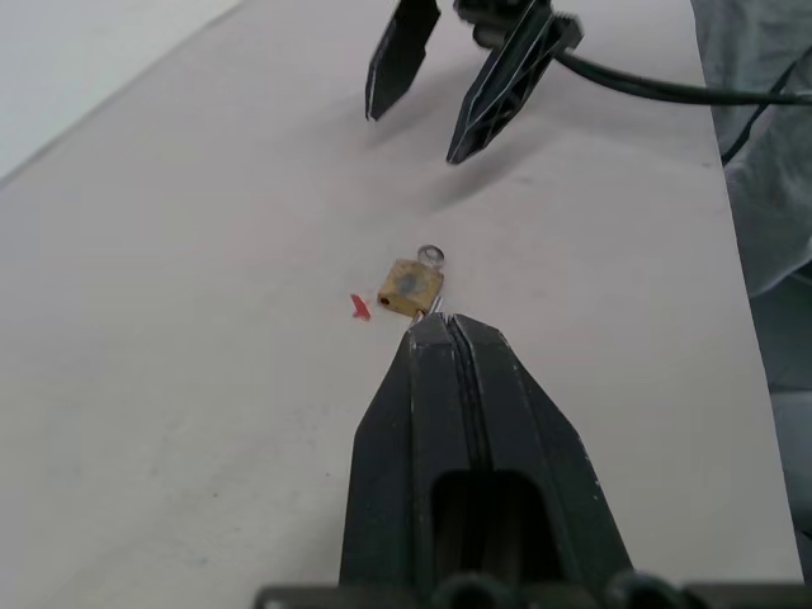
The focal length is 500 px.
How wide does the hand have to open to take the brass padlock?
about 2.3 centimetres

What distance is the brass padlock from the camera at?
about 20.5 centimetres

